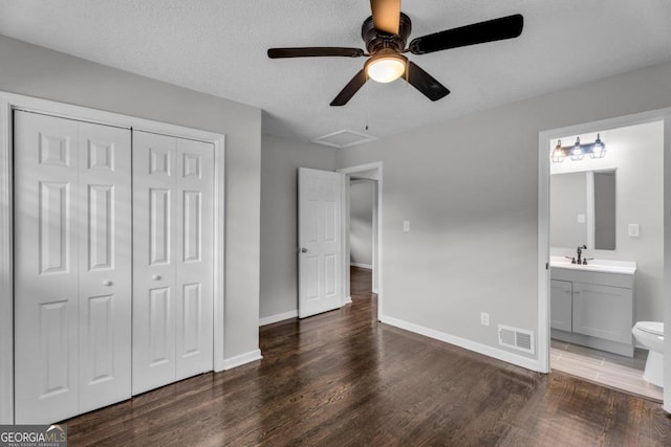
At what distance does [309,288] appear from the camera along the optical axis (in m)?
4.27

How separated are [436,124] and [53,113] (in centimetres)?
333

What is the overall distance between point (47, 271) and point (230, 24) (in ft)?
6.37

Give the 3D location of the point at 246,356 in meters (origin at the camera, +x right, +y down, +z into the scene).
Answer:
(-0.84, 1.26, 2.92)

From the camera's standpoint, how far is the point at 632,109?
89.4 inches

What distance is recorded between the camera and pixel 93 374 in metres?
2.17

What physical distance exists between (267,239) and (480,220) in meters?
2.48

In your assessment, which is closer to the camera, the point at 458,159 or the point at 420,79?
the point at 420,79

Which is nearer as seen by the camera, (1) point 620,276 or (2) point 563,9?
(2) point 563,9

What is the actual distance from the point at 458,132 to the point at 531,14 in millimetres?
1662

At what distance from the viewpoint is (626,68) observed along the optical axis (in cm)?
223

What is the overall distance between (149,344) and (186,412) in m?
0.60

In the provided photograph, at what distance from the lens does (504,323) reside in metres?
2.94

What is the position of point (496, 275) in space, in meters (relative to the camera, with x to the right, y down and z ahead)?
(1.57, 0.51, 3.00)

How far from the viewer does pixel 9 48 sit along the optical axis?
1.88 meters

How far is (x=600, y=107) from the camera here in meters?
2.41

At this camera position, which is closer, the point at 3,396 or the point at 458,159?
the point at 3,396

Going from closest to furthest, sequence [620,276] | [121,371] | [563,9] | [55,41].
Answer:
[563,9] < [55,41] < [121,371] < [620,276]

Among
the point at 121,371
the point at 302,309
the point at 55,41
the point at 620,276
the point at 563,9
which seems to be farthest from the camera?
the point at 302,309

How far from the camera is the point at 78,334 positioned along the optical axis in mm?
2107

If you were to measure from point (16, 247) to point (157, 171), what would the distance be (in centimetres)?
96

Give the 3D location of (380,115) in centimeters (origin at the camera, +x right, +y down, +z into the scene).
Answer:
(46, -112, 319)

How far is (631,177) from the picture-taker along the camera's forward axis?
128 inches
